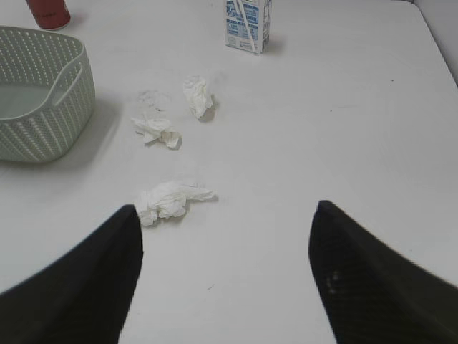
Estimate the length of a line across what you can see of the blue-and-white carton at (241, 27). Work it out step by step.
Real span: about 6.6 cm
Endpoints: (225, 27), (270, 27)
Span in the image = 270 - 225 = 45 px
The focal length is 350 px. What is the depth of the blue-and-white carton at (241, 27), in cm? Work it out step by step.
Distance = focal length * real span / span in the image = 350 * 6.6 / 45 = 51.3 cm
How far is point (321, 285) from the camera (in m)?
0.110
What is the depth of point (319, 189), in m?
0.380
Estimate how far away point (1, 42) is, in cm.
42.8
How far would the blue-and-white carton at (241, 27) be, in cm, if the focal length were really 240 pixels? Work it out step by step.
Distance = focal length * real span / span in the image = 240 * 6.6 / 45 = 35.2 cm
